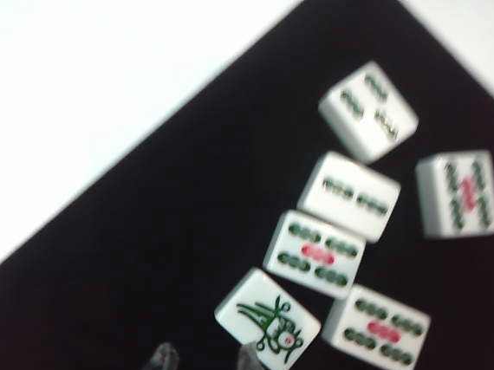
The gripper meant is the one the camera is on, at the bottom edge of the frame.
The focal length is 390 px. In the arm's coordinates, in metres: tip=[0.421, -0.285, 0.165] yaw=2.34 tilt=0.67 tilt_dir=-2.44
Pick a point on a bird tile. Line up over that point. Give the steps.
Bird tile: at (268, 321)
Where the gripper would land: (212, 314)
Error right in the picture ≈ 0.028 m
Error up in the picture ≈ 0.000 m
Picture right, in the arm's axes = (cos(yaw), sin(yaw)) = (cos(2.34), sin(2.34)) = (-0.696, 0.718)
Picture up, in the arm's axes = (-sin(yaw), cos(yaw)) = (-0.718, -0.696)
Move = error right × picture right + error up × picture up = 0.028 × (-0.696, 0.718) + 0.000 × (-0.718, -0.696) = (-0.019, 0.020) m
Goal = tip + move = (0.421, -0.285) + (-0.019, 0.020) = (0.402, -0.265) m
Length of the move = √((-0.019)² + 0.020²) = 0.028 m
Lined up before moving (within 0.02 m)? 0.028 ≥ 0.02, so no
